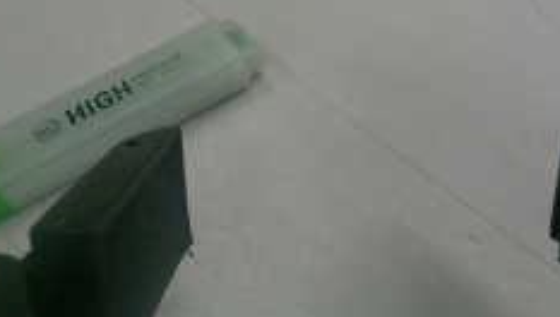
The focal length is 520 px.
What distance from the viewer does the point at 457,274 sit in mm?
129

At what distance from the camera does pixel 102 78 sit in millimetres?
155

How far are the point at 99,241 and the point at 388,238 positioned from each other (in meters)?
0.085

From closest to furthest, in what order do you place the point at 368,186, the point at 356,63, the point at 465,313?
the point at 465,313, the point at 368,186, the point at 356,63

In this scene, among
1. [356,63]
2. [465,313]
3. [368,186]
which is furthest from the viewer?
[356,63]

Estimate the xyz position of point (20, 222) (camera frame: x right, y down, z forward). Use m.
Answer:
(-0.069, 0.017, 0.147)

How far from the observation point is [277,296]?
0.131 meters

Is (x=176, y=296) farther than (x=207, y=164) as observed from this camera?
No

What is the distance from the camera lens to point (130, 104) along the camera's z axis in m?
0.150

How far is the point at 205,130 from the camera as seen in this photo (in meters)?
0.160

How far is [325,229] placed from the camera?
5.47 inches

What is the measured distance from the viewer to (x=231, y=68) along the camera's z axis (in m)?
0.158

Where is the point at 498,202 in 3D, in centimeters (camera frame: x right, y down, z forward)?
(6.0, 1.2, 13.8)

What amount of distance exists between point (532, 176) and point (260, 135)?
0.079m

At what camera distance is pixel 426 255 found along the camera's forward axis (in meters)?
0.132

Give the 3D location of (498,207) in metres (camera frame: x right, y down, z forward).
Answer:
(0.059, 0.013, 0.137)

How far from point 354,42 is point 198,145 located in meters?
0.064

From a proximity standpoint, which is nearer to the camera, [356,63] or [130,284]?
[130,284]

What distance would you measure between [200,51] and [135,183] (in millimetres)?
86

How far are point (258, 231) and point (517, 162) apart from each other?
0.249ft

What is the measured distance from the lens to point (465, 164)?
0.146m

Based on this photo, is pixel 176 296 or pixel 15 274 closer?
pixel 15 274

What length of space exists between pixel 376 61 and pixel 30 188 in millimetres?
108
